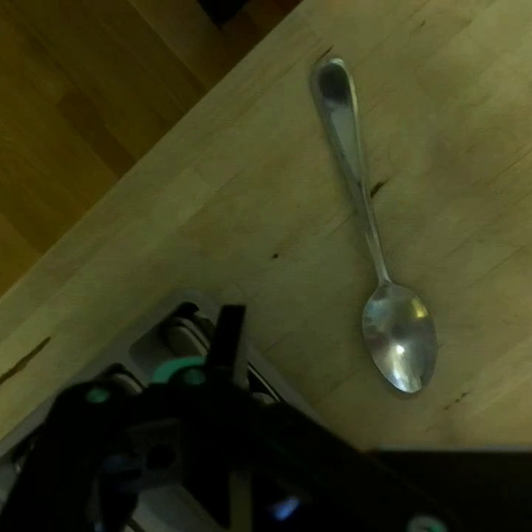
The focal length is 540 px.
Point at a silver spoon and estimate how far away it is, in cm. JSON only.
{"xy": [400, 338], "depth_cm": 31.3}
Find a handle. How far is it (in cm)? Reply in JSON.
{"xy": [331, 82], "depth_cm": 29.8}
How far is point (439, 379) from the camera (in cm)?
33.8
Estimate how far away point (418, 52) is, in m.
0.292
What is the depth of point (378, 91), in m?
0.299
